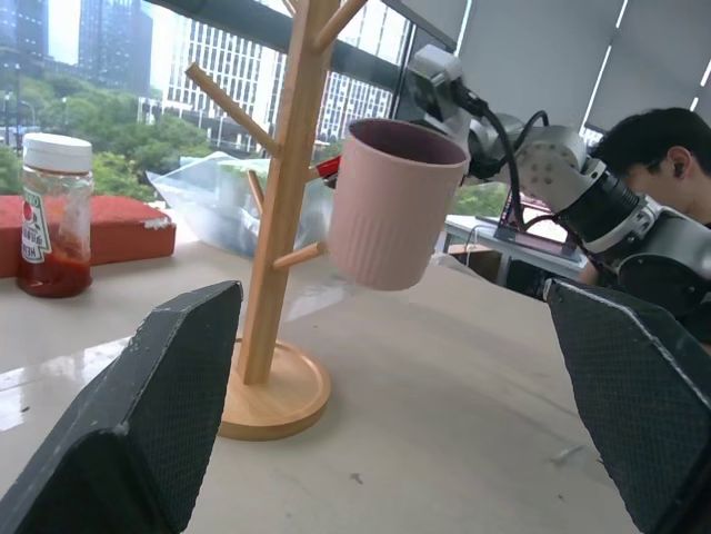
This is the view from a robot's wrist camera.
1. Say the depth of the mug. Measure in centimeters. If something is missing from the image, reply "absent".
25.4 cm
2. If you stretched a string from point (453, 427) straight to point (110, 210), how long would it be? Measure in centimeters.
44.2 cm
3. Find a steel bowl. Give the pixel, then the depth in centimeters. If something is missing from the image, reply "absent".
absent
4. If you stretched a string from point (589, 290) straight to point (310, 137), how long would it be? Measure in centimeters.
21.8 cm
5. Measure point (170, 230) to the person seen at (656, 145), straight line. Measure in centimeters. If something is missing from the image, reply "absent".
85.5 cm
